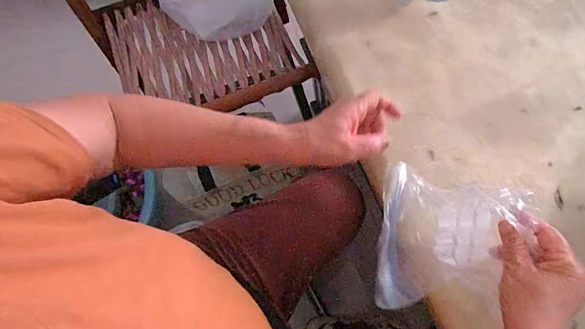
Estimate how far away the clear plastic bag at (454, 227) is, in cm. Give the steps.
Edges: (380, 232), (531, 232)
Actual size ≈ 16.2 cm
Size in pixels = 531 - 380 = 151 px
Focal length ≈ 340 px
Distance from the camera = focal length × actual size / size in pixels = 340 × 16.2 / 151 = 36.5 cm
